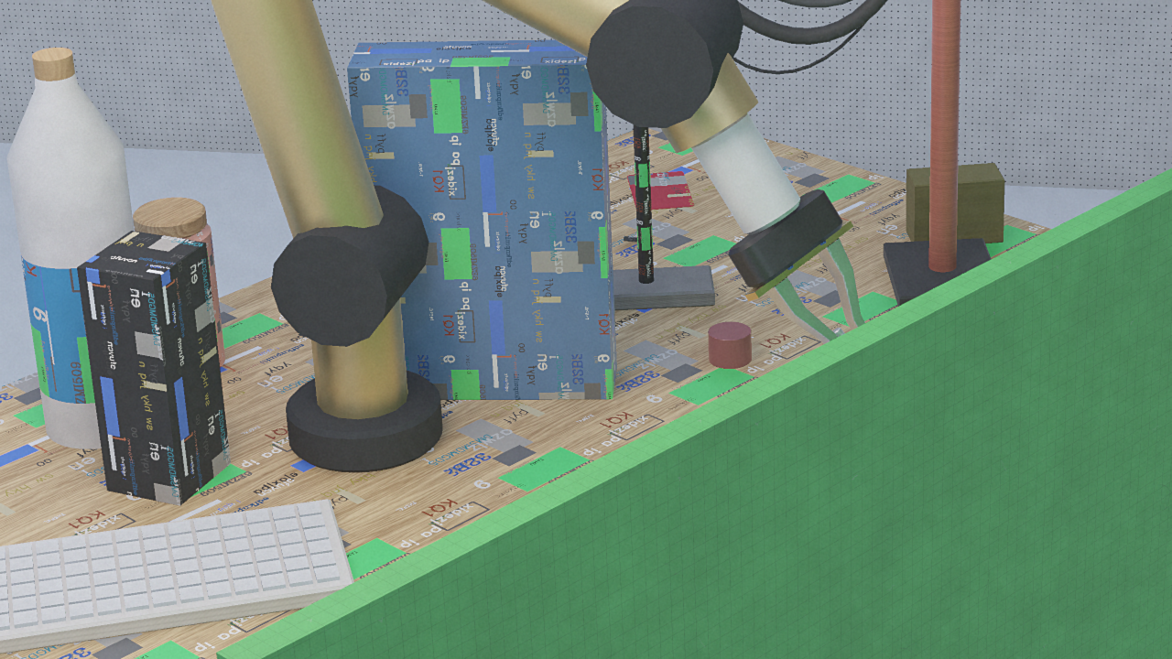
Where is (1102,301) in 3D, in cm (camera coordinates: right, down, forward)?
(31.9, -1.7, 169.0)

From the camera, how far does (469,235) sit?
6.969 ft

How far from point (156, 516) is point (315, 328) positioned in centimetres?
18.3

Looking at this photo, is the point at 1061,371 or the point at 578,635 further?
the point at 1061,371

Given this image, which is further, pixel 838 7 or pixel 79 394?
pixel 838 7

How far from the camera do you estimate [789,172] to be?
8.490ft

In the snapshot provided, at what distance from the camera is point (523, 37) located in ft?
16.12

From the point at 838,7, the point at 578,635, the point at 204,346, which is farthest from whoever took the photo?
the point at 838,7

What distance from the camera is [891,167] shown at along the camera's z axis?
4871mm

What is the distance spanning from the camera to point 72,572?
1.93 metres

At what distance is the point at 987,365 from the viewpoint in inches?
63.76

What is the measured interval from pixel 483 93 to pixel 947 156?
0.44m

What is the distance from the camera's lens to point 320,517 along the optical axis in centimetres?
199.0

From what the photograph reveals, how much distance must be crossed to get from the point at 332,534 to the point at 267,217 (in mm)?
2924

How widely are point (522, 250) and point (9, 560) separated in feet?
1.51

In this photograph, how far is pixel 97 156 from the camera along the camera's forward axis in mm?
2050

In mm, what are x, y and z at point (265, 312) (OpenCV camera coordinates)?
(-275, -15, 2354)
